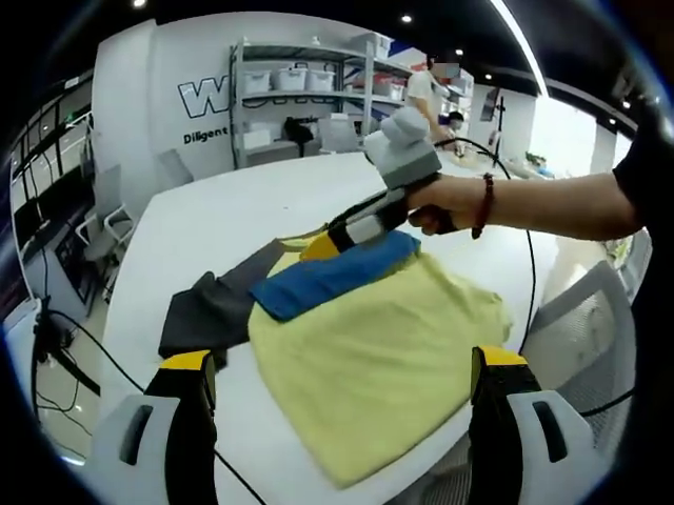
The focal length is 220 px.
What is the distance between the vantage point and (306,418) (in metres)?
0.177

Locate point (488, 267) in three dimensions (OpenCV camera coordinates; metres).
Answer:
(0.297, 0.032, 0.384)

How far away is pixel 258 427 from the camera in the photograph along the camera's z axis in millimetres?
162

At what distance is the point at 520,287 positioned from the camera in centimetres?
33.3

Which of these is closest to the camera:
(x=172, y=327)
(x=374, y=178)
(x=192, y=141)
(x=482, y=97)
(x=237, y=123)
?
(x=172, y=327)

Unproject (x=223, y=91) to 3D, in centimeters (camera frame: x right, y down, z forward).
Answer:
(-133.4, -181.6, 175.8)

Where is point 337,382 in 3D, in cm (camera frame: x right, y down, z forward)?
(-0.5, 14.1, 21.3)

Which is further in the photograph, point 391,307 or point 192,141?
point 192,141

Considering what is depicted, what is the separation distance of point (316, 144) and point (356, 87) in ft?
3.725

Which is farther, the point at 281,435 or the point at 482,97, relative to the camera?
the point at 482,97

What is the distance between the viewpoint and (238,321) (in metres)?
0.266

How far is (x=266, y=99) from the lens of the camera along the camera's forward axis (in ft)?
6.970

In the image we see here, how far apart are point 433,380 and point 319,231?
0.354 meters

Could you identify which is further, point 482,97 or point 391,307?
point 482,97

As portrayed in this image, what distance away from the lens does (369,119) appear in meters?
2.393

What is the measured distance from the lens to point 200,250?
1.327 feet

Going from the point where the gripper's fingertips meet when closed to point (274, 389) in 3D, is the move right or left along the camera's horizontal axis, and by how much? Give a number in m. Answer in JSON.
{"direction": "left", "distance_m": 0.071}

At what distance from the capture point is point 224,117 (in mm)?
1945

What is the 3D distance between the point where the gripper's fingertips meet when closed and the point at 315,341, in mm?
147

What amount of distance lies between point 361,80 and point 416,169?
10.099ft

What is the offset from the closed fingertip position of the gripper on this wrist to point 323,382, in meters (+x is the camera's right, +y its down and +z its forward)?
(-0.017, 0.090, 0.088)

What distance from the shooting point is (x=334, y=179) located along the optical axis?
0.791m

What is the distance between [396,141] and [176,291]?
1.303ft

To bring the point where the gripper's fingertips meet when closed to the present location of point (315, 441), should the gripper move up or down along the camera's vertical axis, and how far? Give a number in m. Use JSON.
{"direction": "down", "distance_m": 0.131}

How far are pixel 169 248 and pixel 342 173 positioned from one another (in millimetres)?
685

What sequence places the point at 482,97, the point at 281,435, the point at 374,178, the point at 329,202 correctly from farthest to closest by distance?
the point at 482,97 → the point at 374,178 → the point at 329,202 → the point at 281,435

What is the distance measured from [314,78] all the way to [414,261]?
235.8cm
